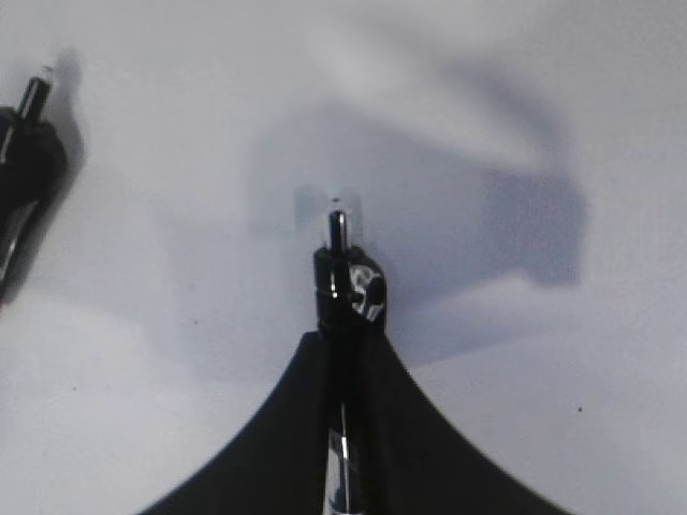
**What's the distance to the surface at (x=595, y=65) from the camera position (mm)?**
107 millimetres

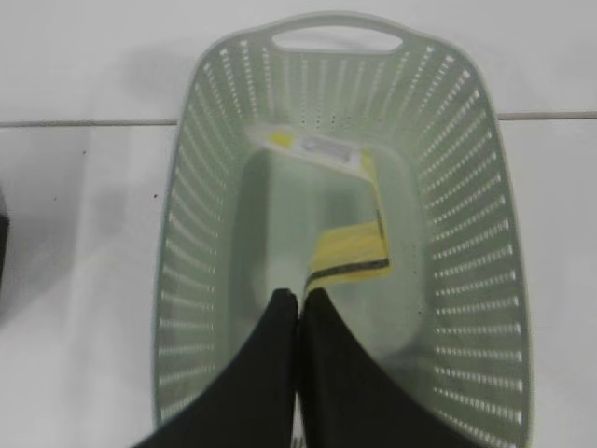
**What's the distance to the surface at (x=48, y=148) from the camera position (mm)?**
306 millimetres

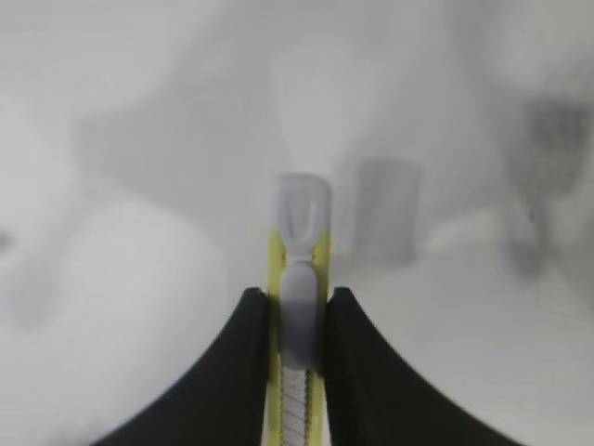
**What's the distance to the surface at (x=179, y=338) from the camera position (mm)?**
142 millimetres

